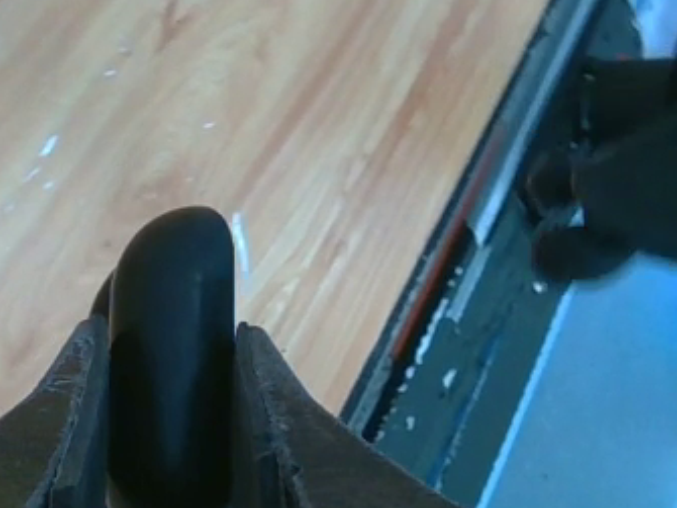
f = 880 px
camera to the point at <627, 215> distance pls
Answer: 179 mm
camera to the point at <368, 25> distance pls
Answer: 438 mm
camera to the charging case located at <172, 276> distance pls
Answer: 146 mm
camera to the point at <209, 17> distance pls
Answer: 352 mm
